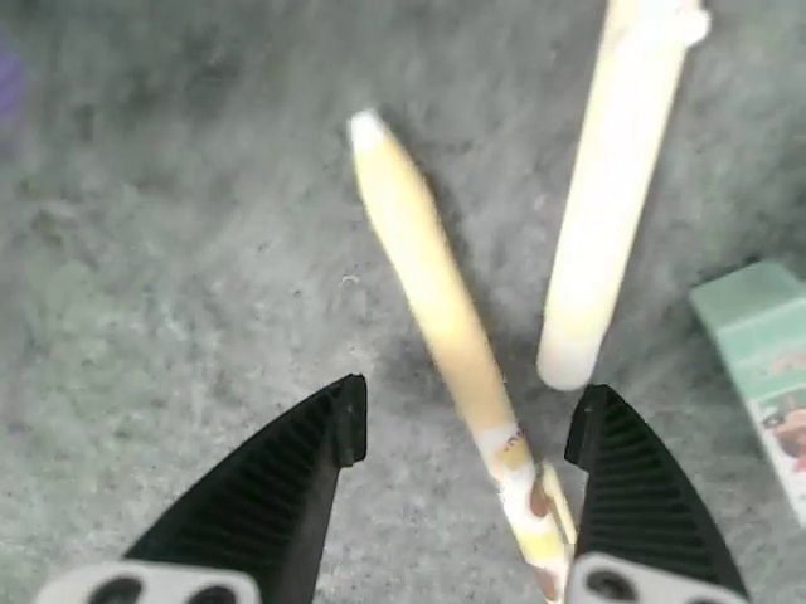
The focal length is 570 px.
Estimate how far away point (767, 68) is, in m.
0.09
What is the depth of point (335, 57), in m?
0.10
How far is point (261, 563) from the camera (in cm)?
8.0
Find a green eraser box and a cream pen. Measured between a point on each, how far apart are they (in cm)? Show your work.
Green eraser box: at (761, 366), depth ≈ 10.4 cm
Cream pen: at (428, 277), depth ≈ 10.9 cm
Gap across the image ≈ 6.3 cm
Depth gap = 10.9 - 10.4 = 0.5 cm
Total distance = √(gap across the image² + depth gap²) = √(6.3² + 0.5²) = 6.3 cm
